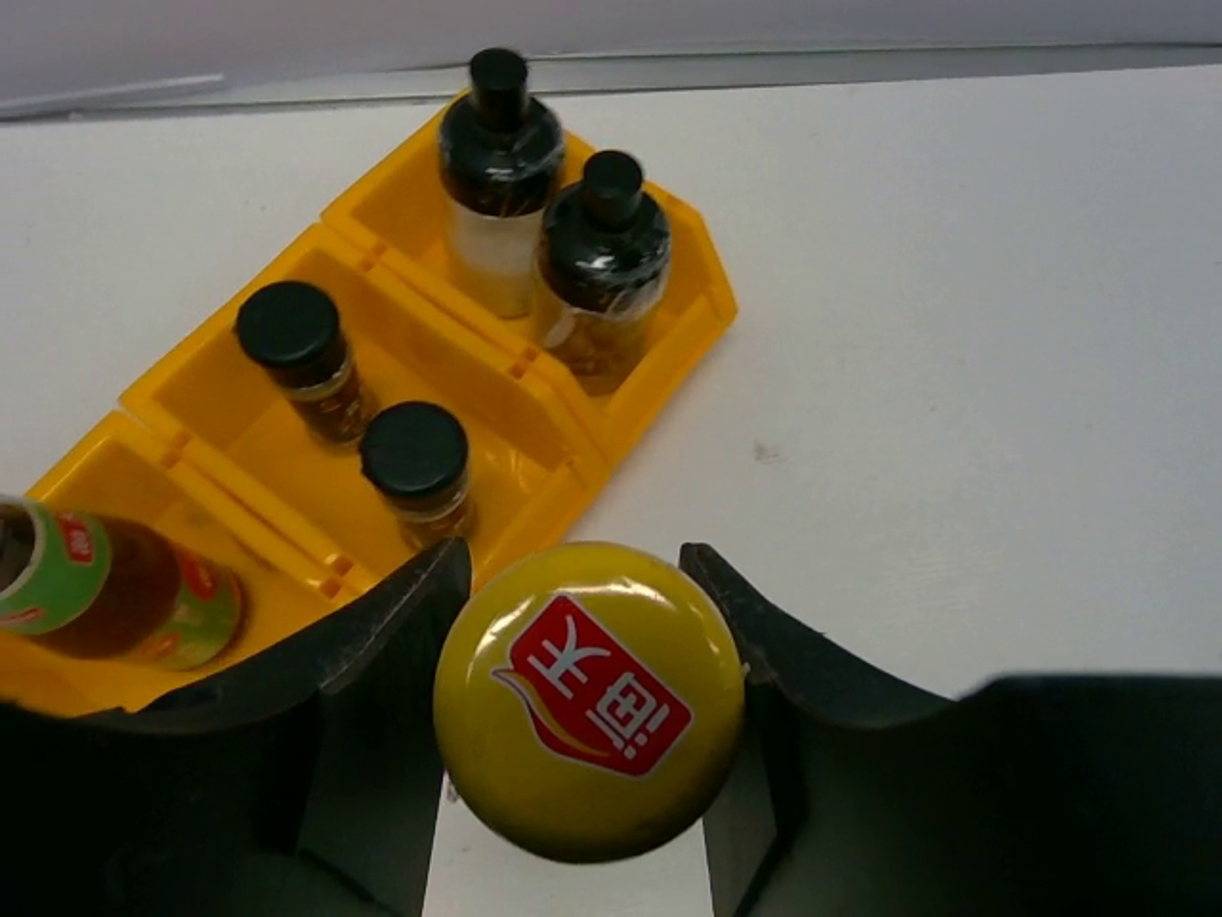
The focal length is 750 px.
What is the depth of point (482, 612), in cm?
8.7
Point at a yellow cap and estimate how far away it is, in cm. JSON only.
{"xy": [587, 696], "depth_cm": 8.2}
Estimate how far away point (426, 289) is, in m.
0.342
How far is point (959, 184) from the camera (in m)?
0.491
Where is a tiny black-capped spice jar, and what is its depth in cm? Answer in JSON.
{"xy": [291, 333], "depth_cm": 29.8}
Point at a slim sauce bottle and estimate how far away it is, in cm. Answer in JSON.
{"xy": [96, 587], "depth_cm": 23.9}
